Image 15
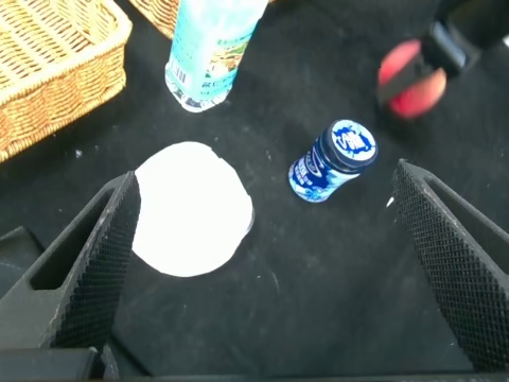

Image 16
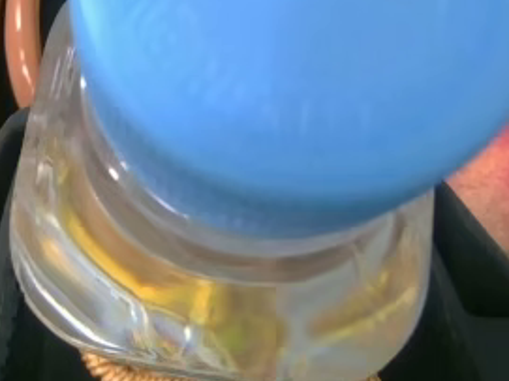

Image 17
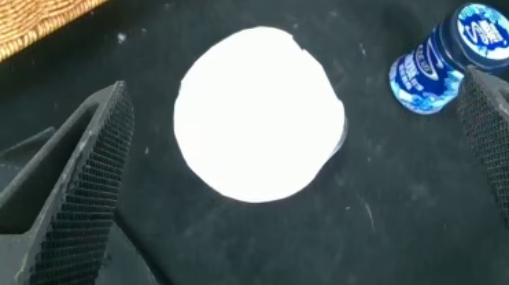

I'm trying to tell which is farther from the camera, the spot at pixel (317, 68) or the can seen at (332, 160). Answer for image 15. The spot at pixel (317, 68) sits farther back.
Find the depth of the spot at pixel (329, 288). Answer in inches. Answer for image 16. Somewhere near 3.4 inches.
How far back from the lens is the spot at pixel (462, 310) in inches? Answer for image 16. I'd estimate 3.9 inches.
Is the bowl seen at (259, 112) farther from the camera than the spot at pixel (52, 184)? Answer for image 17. yes
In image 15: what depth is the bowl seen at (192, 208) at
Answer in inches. 10.6 inches.
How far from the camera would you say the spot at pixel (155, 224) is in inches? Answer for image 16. Close to 3.0 inches.
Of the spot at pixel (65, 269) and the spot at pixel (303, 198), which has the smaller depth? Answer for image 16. The closer one is the spot at pixel (303, 198).
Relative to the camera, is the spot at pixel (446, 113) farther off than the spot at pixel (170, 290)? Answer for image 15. yes
